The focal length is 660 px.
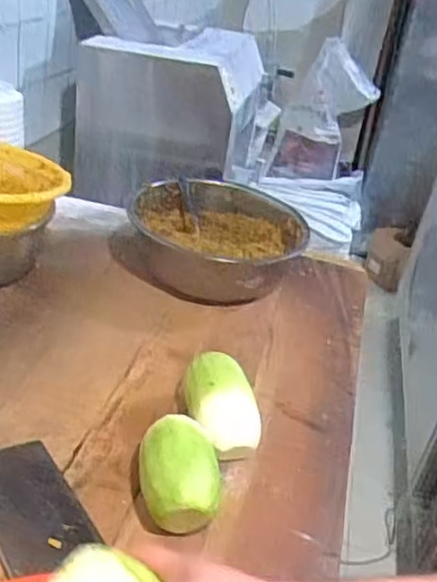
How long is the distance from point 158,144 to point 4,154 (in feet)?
3.00

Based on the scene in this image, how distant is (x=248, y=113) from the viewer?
1.83m

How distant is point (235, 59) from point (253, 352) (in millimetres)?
1249

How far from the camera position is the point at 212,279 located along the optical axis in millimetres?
1066

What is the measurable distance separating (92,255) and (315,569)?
0.75 m

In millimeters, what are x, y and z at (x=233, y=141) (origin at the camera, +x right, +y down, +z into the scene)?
(40, -432, 1959)

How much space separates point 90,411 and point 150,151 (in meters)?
1.45

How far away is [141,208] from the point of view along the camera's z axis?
1.24m

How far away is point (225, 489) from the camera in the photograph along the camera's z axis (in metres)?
0.74

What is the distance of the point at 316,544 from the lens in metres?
0.70

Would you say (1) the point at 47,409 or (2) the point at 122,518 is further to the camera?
(1) the point at 47,409

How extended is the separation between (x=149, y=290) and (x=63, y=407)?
0.34m

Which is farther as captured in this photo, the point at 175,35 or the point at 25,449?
the point at 175,35

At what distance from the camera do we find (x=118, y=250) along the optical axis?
50.86 inches

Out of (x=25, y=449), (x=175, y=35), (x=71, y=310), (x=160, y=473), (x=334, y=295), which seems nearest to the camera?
(x=160, y=473)

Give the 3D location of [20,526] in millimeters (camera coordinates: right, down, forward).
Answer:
(-203, 241, 642)

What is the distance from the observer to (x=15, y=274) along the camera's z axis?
1081mm

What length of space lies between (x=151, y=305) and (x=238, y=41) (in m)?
1.16

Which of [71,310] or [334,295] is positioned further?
[334,295]

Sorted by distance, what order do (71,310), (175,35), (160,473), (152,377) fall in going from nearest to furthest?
(160,473), (152,377), (71,310), (175,35)

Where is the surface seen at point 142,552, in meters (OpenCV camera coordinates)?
(-0.076, 0.266, 0.644)

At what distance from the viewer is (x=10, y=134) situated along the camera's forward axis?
4.766ft

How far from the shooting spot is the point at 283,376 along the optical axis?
37.66 inches
